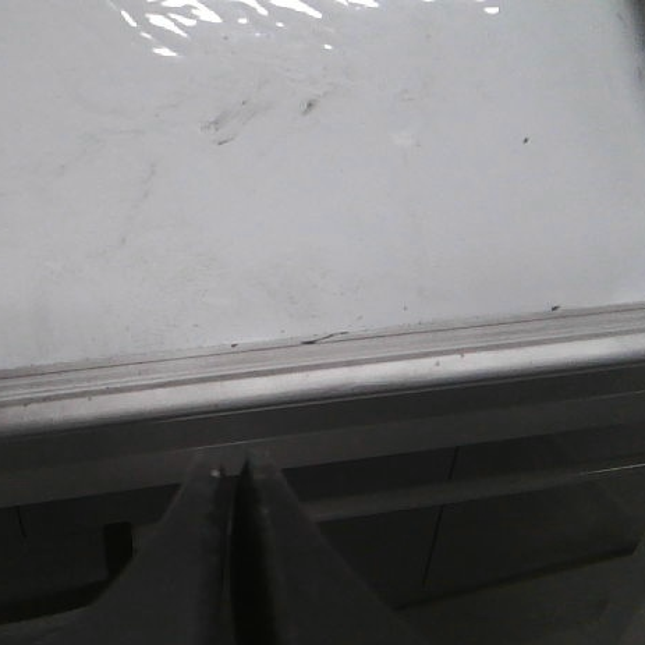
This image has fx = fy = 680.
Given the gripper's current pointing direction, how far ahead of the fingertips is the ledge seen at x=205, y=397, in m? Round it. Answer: 0.08 m
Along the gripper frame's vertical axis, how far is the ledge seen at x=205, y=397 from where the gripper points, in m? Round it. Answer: Down by 0.02 m
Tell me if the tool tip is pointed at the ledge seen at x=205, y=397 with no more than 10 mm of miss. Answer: Nope
